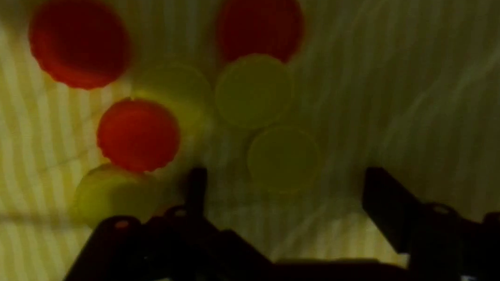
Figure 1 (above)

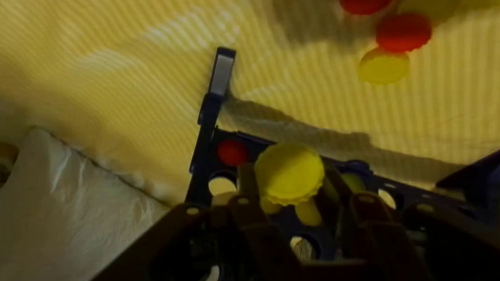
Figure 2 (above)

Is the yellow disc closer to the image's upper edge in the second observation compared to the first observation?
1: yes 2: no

2

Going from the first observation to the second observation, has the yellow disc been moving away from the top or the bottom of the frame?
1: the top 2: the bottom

1

